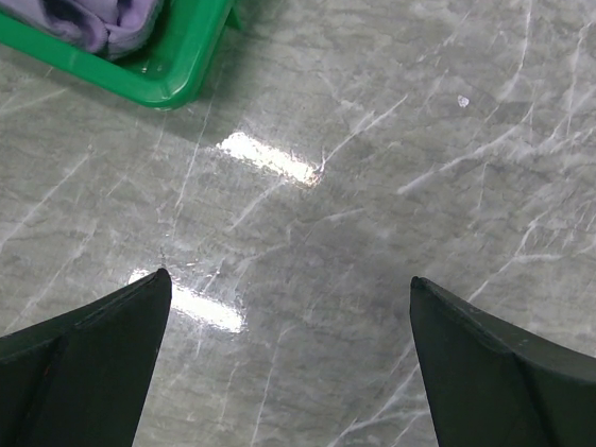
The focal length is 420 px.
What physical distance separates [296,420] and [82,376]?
0.192 m

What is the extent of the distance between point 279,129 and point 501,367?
195mm

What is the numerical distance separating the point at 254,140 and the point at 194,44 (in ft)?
0.242

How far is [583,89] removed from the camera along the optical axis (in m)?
0.247

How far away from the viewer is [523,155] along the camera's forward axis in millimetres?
249

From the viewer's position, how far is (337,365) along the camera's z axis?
254 mm

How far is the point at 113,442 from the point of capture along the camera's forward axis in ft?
0.348

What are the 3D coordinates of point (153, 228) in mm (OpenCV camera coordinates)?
(-86, 3, 250)

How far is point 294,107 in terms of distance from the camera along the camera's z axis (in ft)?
0.810

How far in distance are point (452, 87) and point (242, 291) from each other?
175mm

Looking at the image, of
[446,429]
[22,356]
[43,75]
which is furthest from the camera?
[43,75]

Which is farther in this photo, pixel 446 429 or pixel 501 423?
pixel 446 429

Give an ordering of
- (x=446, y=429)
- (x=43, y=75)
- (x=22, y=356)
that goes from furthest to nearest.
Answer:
1. (x=43, y=75)
2. (x=446, y=429)
3. (x=22, y=356)

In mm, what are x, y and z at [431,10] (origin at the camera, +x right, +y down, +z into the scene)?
(79, -126, 245)

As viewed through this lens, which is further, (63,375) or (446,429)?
(446,429)

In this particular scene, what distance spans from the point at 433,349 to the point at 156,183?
18.9 cm

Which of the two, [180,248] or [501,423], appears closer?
[501,423]

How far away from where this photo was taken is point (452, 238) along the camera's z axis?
25.1 cm

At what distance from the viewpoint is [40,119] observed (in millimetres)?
247

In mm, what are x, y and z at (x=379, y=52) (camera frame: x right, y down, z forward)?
(48, -101, 246)

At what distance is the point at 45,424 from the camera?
7.9 centimetres

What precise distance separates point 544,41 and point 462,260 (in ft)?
0.457

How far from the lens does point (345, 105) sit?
0.247 metres
